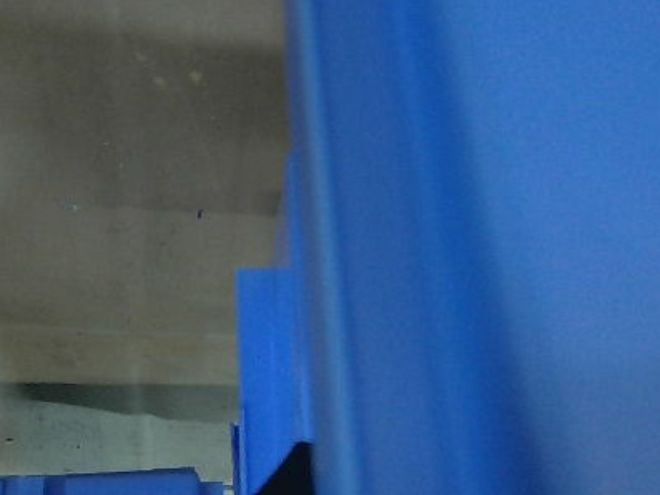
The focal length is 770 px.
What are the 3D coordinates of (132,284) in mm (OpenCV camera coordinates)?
(-104, 20, 396)

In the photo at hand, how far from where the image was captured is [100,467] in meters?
0.585

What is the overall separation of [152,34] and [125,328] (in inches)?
8.03

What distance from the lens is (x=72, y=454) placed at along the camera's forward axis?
1.857 feet

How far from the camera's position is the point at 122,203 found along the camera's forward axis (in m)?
0.345

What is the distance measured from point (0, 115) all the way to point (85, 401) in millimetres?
253

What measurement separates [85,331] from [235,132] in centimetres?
18.0

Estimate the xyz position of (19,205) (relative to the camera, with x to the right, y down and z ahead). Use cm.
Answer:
(-14.3, -1.9, 34.2)

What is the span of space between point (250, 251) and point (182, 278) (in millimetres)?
42

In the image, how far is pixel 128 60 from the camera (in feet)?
0.929

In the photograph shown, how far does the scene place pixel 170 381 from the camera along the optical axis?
0.480m

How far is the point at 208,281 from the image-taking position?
0.397 meters

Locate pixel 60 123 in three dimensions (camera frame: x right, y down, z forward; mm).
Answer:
(-110, -51, 305)

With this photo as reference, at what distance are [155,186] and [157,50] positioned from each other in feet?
0.247

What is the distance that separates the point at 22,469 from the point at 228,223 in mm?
347

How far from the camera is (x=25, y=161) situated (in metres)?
0.321

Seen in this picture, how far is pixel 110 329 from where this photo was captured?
1.408 ft

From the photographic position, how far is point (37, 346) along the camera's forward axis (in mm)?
439
